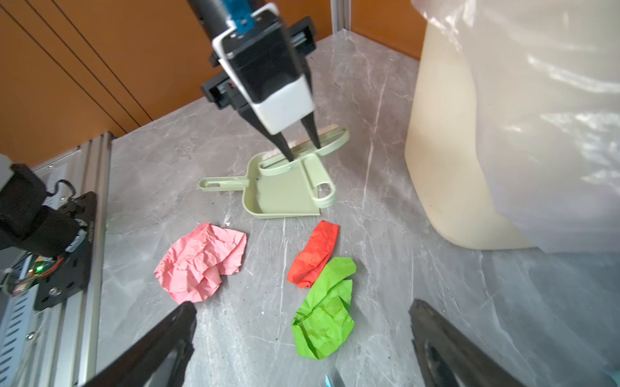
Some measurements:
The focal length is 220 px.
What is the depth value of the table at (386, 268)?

The camera is 26.8 centimeters from the table at (386, 268).

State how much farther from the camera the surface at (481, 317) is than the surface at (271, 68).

The surface at (481, 317) is farther by 12.8 centimeters.

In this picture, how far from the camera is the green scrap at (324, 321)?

Maybe 23.5 centimeters.

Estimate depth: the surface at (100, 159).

49.0 centimeters from the camera.

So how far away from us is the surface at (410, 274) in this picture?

The camera is 26.1 centimeters from the surface at (410, 274).

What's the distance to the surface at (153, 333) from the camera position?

The surface at (153, 333) sits about 7.3 centimeters away.

